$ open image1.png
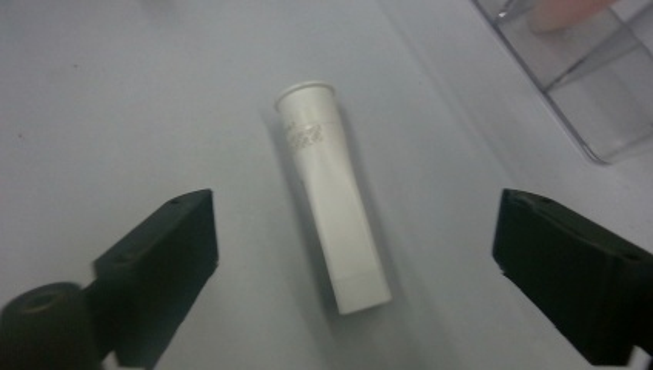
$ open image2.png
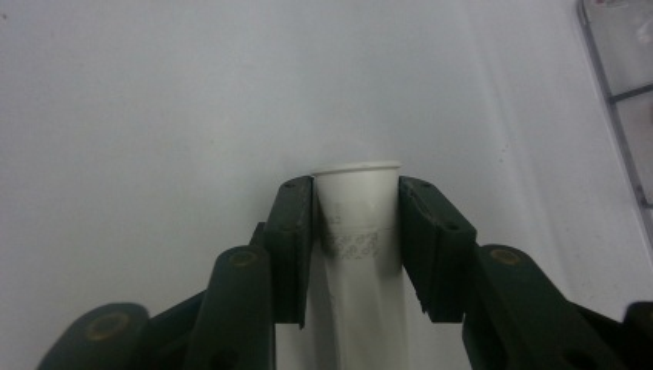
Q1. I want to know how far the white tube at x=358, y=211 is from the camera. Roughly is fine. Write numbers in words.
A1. Three inches.

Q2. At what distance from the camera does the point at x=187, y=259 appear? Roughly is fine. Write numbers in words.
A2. Four inches.

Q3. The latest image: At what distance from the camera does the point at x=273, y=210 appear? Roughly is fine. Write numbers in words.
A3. Three inches.

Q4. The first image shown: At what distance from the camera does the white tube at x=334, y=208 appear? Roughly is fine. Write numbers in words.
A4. Five inches.

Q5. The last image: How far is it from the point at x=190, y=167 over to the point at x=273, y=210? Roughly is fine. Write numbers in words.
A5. Two inches.

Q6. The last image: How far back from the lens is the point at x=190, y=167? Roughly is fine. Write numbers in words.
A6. Four inches.

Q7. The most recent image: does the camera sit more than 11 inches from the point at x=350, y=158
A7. No.

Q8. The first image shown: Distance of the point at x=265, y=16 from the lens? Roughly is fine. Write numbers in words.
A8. Seven inches.

